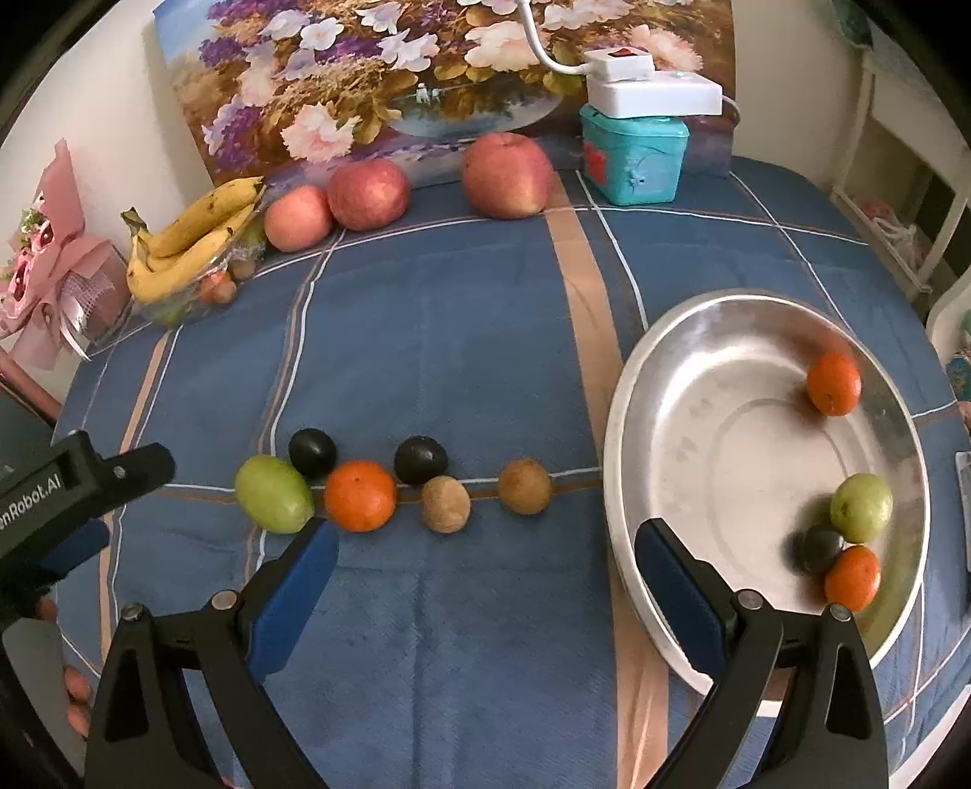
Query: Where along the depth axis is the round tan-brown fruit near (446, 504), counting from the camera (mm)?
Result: ~159 millimetres.
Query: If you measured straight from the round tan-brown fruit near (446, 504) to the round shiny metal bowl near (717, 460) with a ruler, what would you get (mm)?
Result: ~138 millimetres.
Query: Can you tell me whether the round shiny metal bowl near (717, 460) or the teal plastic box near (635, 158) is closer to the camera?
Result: The round shiny metal bowl.
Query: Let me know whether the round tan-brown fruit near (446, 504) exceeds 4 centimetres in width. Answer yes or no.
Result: No.
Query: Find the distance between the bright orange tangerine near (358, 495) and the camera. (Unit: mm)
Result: ~160 millimetres.
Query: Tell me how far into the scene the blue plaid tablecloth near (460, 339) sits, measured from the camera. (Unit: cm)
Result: ~21.8 centimetres.
